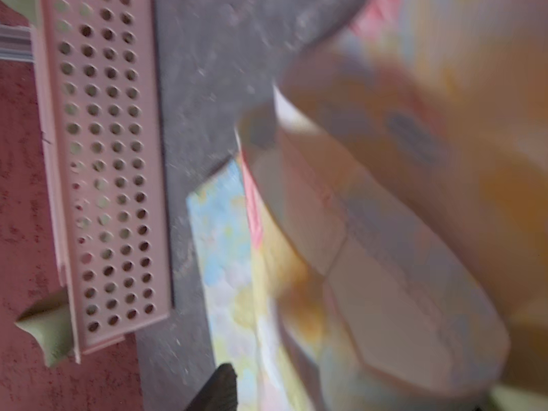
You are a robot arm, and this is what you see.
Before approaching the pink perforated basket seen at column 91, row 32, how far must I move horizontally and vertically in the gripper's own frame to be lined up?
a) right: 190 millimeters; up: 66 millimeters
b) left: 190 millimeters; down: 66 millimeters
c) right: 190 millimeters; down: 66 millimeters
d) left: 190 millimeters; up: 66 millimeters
d
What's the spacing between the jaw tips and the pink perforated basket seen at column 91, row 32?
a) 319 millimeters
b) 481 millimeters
a
